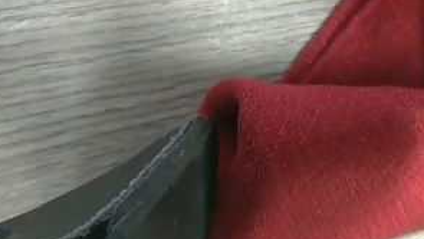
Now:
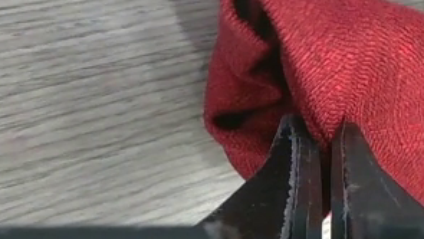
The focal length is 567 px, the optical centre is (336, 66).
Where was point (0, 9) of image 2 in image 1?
out of view
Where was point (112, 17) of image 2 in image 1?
out of view
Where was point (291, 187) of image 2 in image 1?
on the gripper
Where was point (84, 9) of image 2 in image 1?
out of view
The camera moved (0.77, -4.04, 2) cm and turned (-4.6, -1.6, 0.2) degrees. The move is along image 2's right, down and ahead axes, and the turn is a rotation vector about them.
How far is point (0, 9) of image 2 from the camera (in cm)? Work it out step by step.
Match in image 1: out of view, so can't triangulate
Depth by eye ≈ 12.5 cm
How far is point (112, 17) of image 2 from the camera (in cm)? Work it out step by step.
Match in image 1: out of view, so can't triangulate
Depth by eye ≈ 13.9 cm
